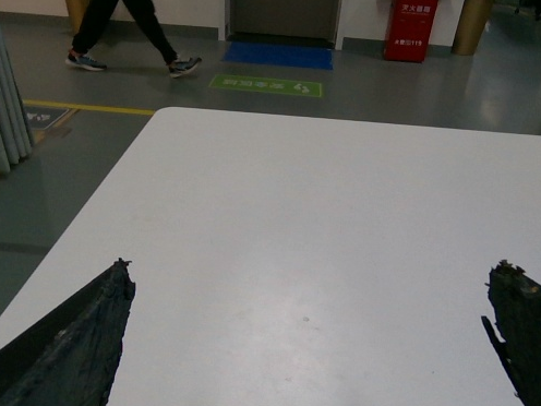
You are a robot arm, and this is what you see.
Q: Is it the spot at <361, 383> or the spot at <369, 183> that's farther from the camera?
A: the spot at <369, 183>
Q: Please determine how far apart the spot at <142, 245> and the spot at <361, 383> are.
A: about 9.6 inches
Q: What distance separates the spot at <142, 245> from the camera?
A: about 17.1 inches
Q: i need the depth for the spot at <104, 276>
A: about 3.6 inches
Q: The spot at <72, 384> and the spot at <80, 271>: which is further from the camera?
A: the spot at <80, 271>
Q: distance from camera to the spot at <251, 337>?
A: about 13.3 inches
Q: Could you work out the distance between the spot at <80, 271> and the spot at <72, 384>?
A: about 13.8 inches
